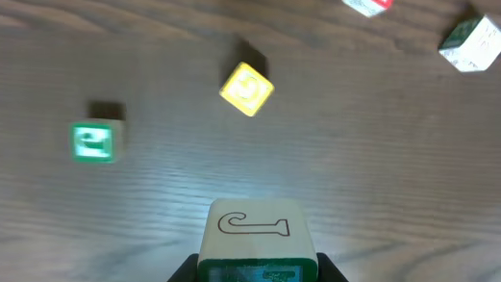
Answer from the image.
When a scanner sweeps this picture from top to bottom, does it reach the yellow-faced cube at (247, 89) later than the block at (259, 257)?
no
Would it be a mistake to describe the green-faced cube at (96, 136) as being to the right of the block at (259, 257) in this photo?
yes
Were the two exactly the same model, which would appear bigger in this gripper's view, the block at (259, 257) or the yellow-faced cube at (247, 89)?
the block
What sign is the green-faced cube at (96, 136)'s horizontal offset from centre if rightward counts as positive, negative or positive?
negative
If y grows downward from the top of the photo, does the yellow-faced cube at (247, 89) have a bigger y than the green-faced cube at (96, 136)?
no
Sorting items by how far they are from the camera, closest first, does the yellow-faced cube at (247, 89) come after the block at (259, 257)?
yes
